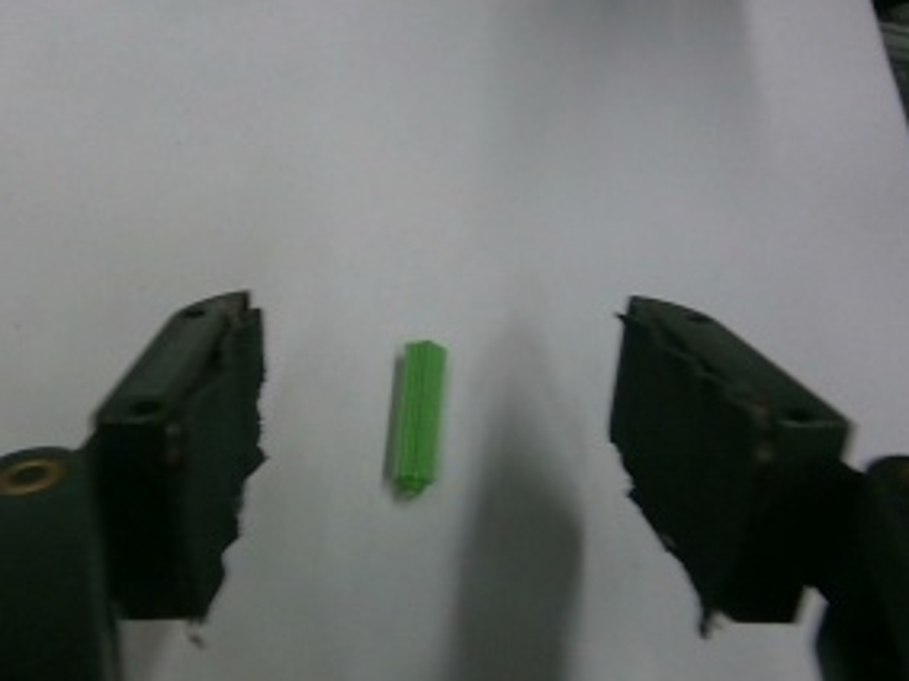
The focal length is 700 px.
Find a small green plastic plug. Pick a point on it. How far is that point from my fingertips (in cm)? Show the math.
Where the fingertips would meet: pixel (432, 371), depth ~ 11.4 cm
Small green plastic plug: pixel (419, 415), depth ~ 11.8 cm
Forward = object depth - fingertip depth = 11.8 - 11.4 = 0.4 cm
Right of the fingertips ~ -0.2 cm
Down from the fingertips ~ 0.8 cm
Distance = sqrt(forward**2 + right**2 + down**2) = sqrt(0.4**2 + (-0.2)**2 + 0.8**2) = 0.9 cm
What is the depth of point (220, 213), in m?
0.134
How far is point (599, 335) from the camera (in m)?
0.132
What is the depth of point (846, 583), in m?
0.066
